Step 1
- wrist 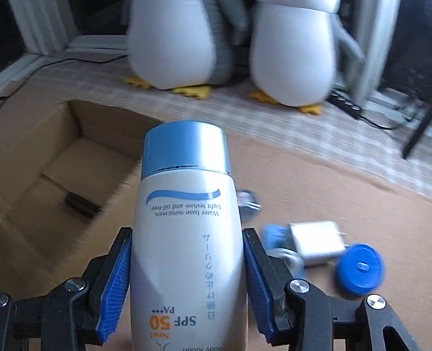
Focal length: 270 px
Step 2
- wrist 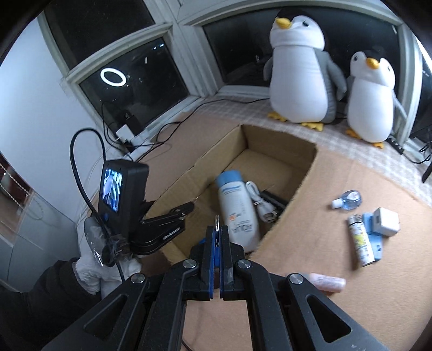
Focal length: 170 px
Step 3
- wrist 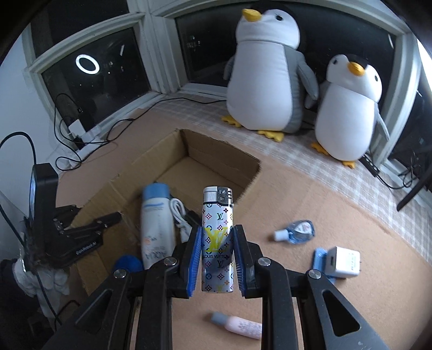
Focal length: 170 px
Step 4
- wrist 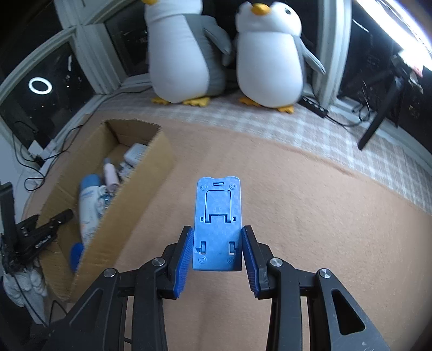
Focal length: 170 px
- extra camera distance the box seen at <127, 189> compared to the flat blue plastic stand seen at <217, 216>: 0.03 metres.
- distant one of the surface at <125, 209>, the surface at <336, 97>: The surface at <336, 97>.
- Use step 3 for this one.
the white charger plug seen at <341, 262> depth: 0.14 metres.
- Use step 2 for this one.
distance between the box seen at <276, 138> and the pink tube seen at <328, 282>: 0.25 metres.
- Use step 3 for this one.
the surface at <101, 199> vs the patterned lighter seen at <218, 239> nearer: The patterned lighter seen at <218, 239>.
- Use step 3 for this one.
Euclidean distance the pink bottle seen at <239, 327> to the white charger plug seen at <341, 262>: 0.14 metres.
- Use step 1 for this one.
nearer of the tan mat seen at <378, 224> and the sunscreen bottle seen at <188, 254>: The sunscreen bottle.
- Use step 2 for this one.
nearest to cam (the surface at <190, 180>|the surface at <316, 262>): The surface at <316, 262>.
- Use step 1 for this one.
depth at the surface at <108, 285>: 0.07 metres.
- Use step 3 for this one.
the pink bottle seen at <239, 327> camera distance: 0.13 metres.
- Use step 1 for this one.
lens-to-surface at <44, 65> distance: 0.52 metres.
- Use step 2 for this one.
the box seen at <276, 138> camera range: 0.28 metres.
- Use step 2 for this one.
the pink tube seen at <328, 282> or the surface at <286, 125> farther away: The surface at <286, 125>.
